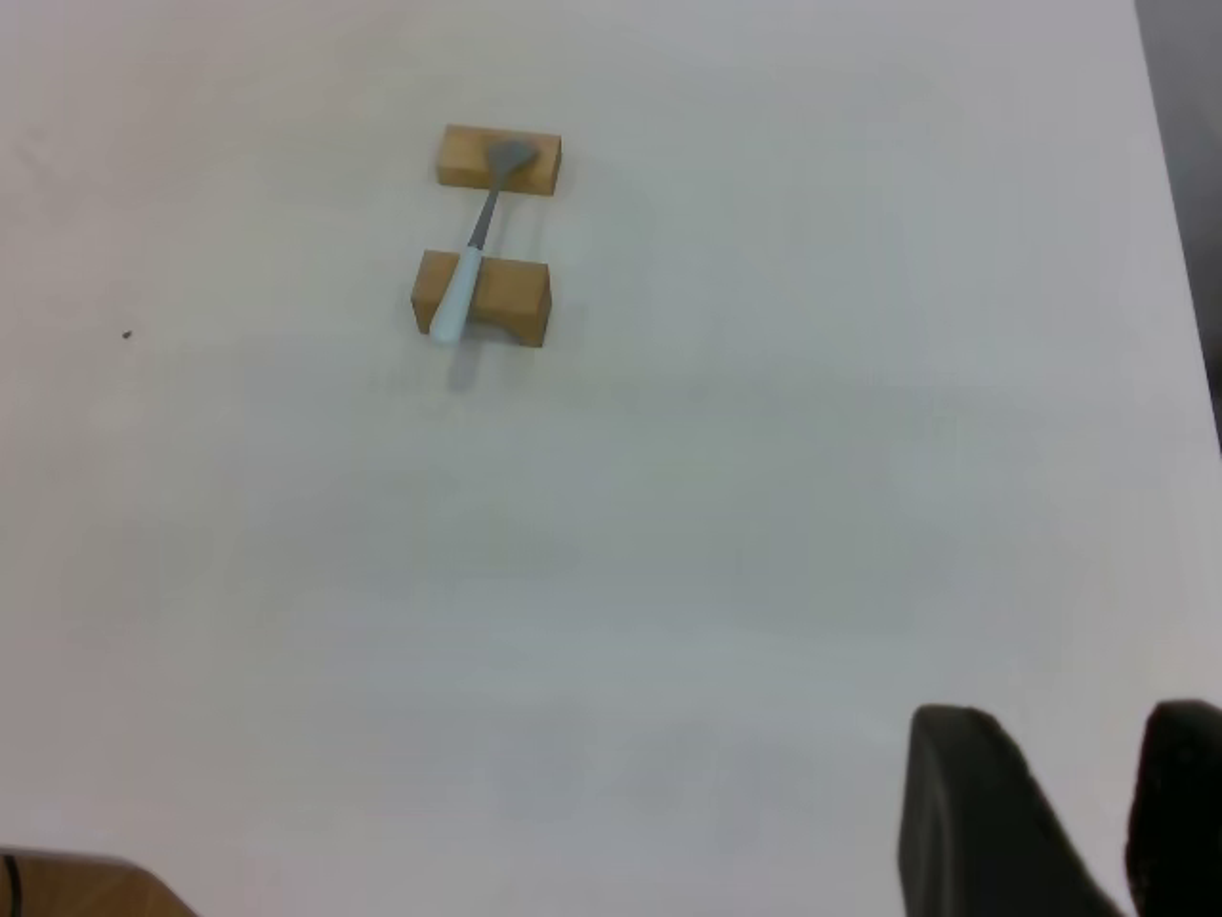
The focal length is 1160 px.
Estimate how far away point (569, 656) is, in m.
0.49
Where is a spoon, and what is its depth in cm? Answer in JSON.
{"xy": [510, 153], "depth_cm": 61.2}
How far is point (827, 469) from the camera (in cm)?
53.3
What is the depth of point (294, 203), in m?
0.62
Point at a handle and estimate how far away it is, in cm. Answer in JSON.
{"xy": [455, 304], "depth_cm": 54.5}
